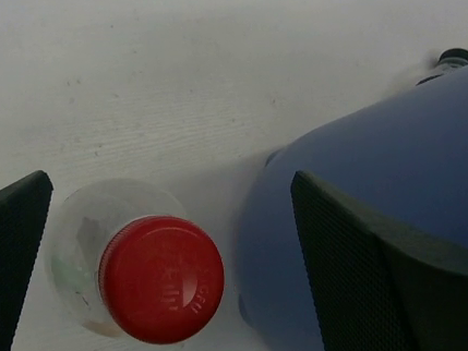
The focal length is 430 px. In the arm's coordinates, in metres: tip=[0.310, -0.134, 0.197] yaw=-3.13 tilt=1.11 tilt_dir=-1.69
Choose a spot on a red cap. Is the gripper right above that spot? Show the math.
Red cap: pixel (160, 279)
Spot straight below the gripper: (109, 220)
Error right in the picture ≈ -0.009 m, after correcting for the viewing angle (in raw pixels, the point is right of the landing spot)
Error up in the picture ≈ -0.022 m
Picture right, in the arm's axes = (cos(yaw), sin(yaw)) = (cos(-3.13), sin(-3.13)) = (-1.000, -0.012)
Picture up, in the arm's axes = (-sin(yaw), cos(yaw)) = (0.012, -1.000)
Move = error right · picture right + error up · picture up = -0.009 · (-1.000, -0.012) + (-0.022) · (0.012, -1.000) = (0.009, 0.022) m
New position = tip + move = (0.310, -0.134) + (0.009, 0.022) = (0.319, -0.112) m
Length of the move = √(0.009² + 0.022²) = 0.024 m
Lined up (within 0.02 m)? 0.024 ≥ 0.02, so no
